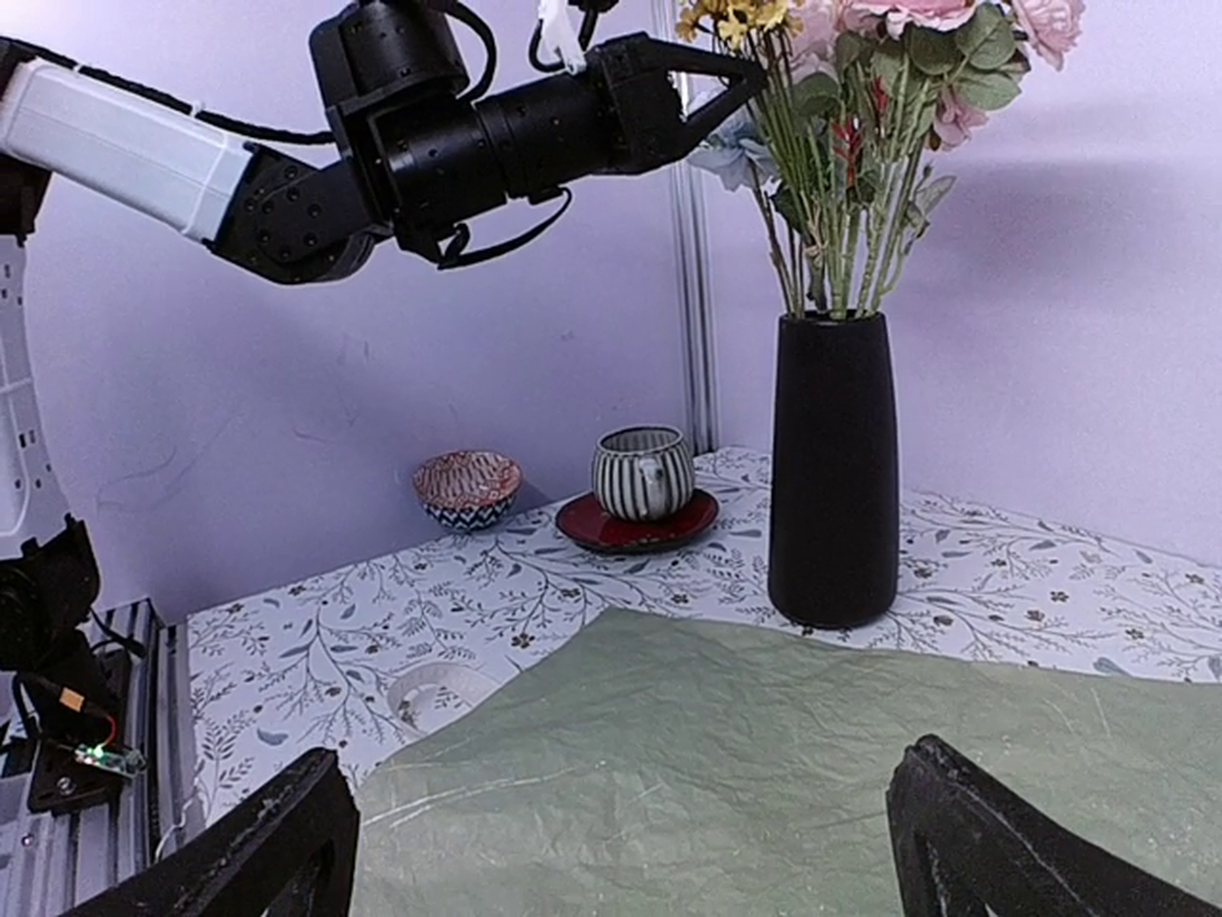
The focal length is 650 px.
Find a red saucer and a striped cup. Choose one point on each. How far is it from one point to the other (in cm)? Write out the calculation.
Red saucer: at (583, 520), depth ≈ 63.7 cm
Striped cup: at (642, 463), depth ≈ 59.1 cm
Difference in the image plane ≈ 8.0 cm
Depth difference = 63.7 - 59.1 = 4.6 cm
Distance = √(difference in the image plane² + depth difference²) = √(8.0² + 4.6²) = 9.2 cm
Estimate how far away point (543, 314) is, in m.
0.754
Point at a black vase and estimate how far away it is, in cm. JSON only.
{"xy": [833, 549], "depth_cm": 41.1}
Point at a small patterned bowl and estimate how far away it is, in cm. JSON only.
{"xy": [451, 482], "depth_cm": 72.0}
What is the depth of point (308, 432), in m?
0.619
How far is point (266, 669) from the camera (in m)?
0.425
